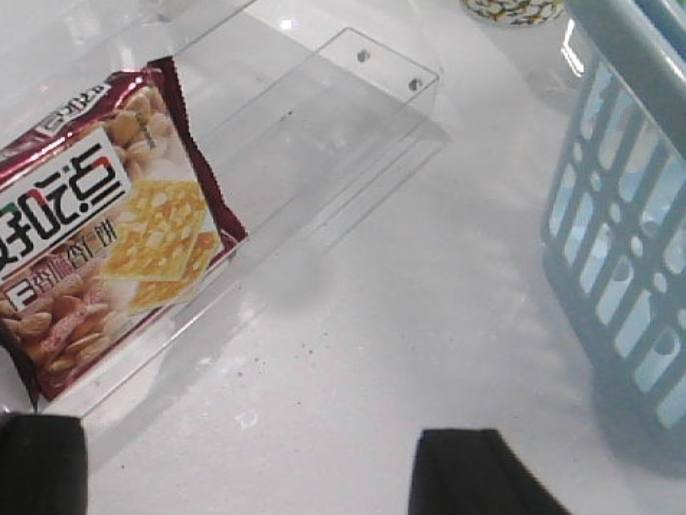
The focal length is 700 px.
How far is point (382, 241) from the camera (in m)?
0.428
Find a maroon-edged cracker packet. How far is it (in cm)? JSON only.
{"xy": [91, 227], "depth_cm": 33.0}
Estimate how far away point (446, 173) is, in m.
0.454
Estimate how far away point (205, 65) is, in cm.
52.4
